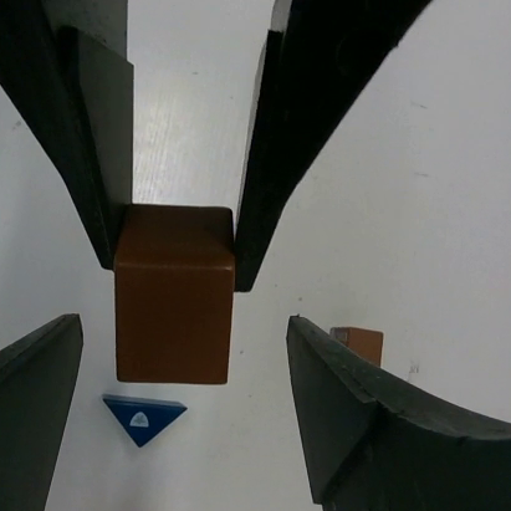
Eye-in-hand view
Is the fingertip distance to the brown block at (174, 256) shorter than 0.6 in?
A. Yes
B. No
B
